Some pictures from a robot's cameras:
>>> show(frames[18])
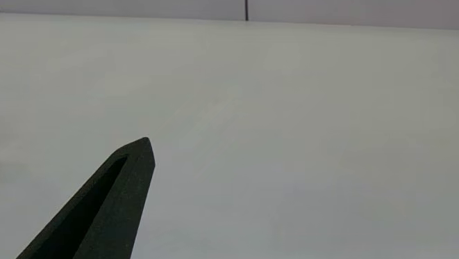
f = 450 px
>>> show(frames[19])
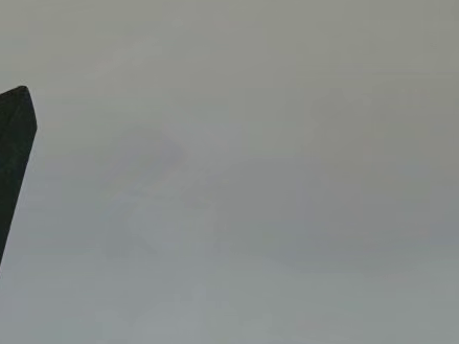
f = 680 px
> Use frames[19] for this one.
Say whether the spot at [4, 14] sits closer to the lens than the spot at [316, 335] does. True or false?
false
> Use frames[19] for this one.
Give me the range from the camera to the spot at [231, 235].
335 mm
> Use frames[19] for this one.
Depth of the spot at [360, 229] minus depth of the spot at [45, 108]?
-71 mm
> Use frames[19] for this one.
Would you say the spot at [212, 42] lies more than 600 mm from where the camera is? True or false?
false
